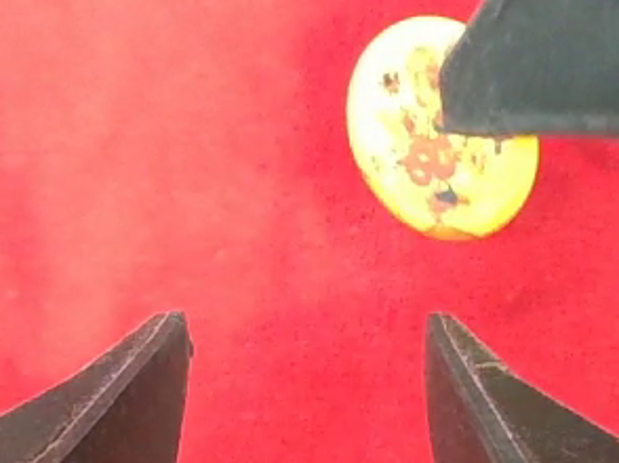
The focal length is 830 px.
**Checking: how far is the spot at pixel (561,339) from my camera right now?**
About 20.6cm.

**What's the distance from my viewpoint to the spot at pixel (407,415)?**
About 20.6cm.

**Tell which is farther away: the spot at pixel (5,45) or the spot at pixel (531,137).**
The spot at pixel (5,45).

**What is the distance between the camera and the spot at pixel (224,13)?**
About 21.5cm.

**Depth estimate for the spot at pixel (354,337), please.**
About 20.8cm.

